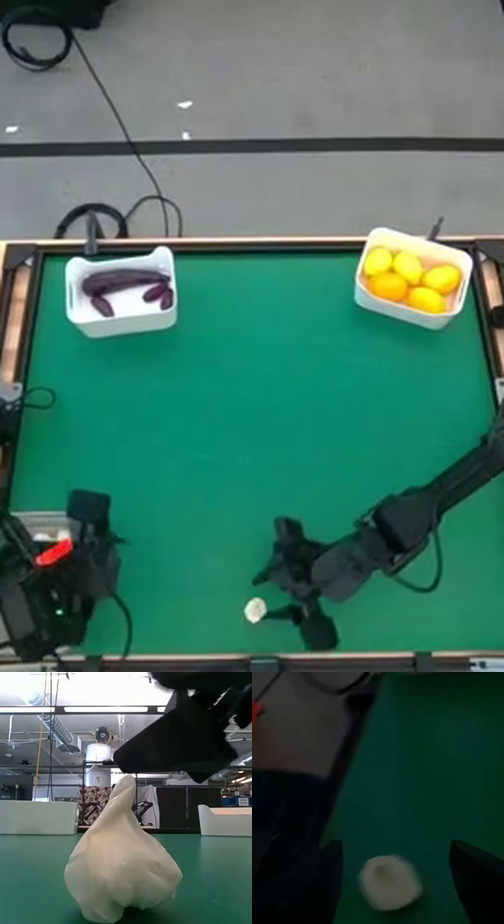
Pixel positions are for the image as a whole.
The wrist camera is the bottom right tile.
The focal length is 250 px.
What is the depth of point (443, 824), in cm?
18.1
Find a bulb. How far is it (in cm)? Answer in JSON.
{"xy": [390, 883], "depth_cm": 14.6}
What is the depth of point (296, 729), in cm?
167.1
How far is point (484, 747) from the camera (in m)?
0.217
